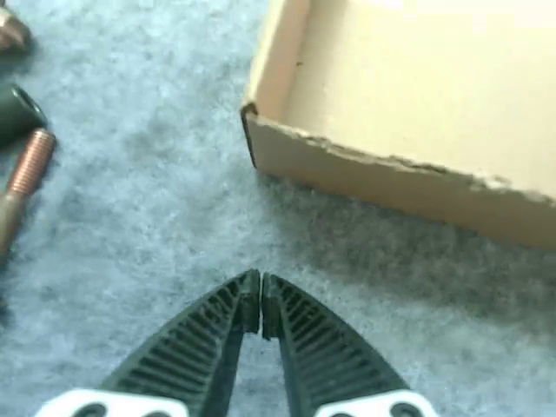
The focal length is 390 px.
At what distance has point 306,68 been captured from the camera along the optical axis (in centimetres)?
16.5

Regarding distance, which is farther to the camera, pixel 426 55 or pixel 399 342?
pixel 426 55

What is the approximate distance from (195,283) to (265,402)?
0.048 metres

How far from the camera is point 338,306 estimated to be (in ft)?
0.471

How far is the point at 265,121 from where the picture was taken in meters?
0.106

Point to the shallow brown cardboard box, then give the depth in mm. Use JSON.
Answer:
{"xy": [373, 178], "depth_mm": 121}

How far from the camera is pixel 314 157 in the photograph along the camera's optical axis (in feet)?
0.383

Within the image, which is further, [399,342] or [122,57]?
[122,57]

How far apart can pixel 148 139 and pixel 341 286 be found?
0.096 meters

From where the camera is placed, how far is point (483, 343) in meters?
0.142

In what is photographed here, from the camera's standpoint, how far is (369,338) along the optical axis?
0.141m

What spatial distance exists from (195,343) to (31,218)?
9.8cm

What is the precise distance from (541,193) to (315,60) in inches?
4.01

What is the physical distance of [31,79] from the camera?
163mm

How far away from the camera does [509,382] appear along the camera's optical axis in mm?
139

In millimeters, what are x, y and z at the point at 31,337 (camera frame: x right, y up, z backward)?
(-91, -45, -139)

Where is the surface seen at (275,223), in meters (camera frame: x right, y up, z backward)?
(-0.005, -0.006, -0.150)

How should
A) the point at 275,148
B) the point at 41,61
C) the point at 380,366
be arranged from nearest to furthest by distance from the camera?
1. the point at 380,366
2. the point at 275,148
3. the point at 41,61
